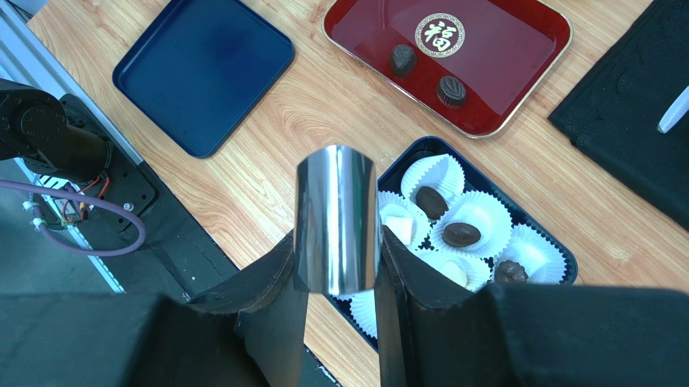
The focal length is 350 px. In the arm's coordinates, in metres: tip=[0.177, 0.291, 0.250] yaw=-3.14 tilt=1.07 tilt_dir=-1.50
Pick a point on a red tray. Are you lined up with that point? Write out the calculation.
Red tray: at (508, 41)
Going straight down, the gripper lands at: (338, 232)
Gap right in the image ≈ 0.159 m
Gap up in the image ≈ 0.226 m
Image right, in the arm's axes = (cos(yaw), sin(yaw)) = (cos(-3.14), sin(-3.14)) = (-1.000, -0.002)
Image up, in the arm's axes = (-sin(yaw), cos(yaw)) = (0.002, -1.000)
Move = gap right × image right + gap up × image up = 0.159 × (-1.000, -0.002) + 0.226 × (0.002, -1.000) = (-0.159, -0.226) m
Target = tip + move = (0.177, 0.291) + (-0.159, -0.226) = (0.018, 0.065) m
Distance to move = √((-0.159)² + (-0.226)²) = 0.276 m
Lined up (within 0.02 m)? 0.276 ≥ 0.02, so no
